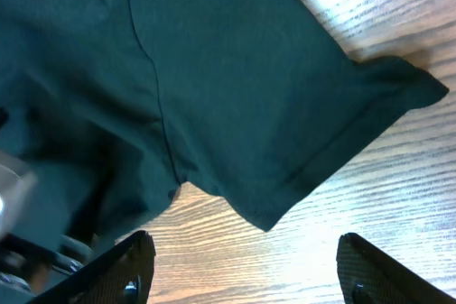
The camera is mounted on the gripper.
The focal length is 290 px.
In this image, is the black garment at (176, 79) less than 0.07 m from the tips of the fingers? No
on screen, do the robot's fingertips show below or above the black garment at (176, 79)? Below
